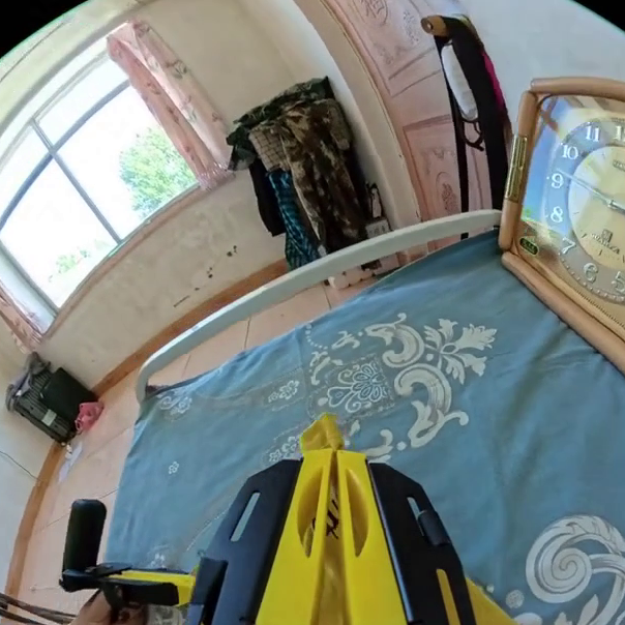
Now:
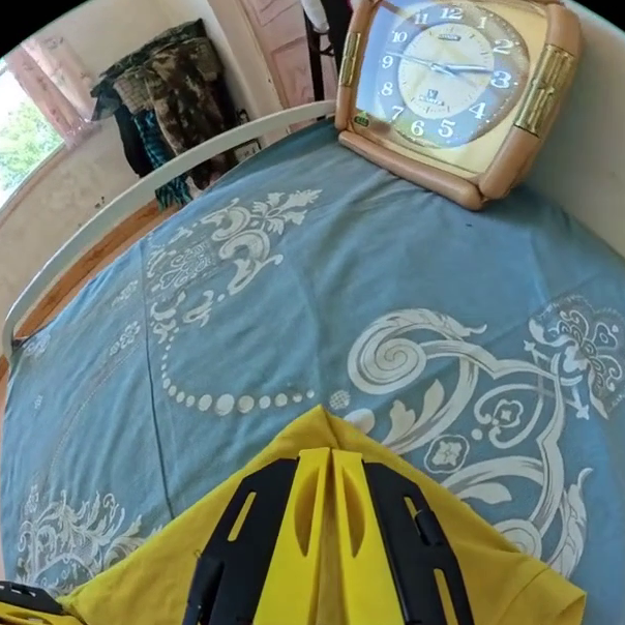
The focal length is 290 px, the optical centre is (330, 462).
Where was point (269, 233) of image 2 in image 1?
[449, 377]
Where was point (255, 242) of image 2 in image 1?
[434, 384]
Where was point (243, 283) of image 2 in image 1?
[426, 435]
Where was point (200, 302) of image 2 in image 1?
[377, 442]
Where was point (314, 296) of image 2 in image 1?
[502, 480]
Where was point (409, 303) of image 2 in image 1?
[585, 509]
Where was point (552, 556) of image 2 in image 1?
out of view
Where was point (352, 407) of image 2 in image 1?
[524, 609]
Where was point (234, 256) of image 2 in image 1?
[412, 395]
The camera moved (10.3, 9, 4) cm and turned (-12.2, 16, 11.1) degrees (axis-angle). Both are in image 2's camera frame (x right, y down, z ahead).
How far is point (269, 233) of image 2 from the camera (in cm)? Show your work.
Match in image 1: (449, 377)
Lens distortion: too large to triangulate
Depth by eye ≈ 29.7 cm
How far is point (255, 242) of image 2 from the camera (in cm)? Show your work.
Match in image 1: (434, 384)
Lens distortion: too large to triangulate
Depth by eye ≈ 29.9 cm
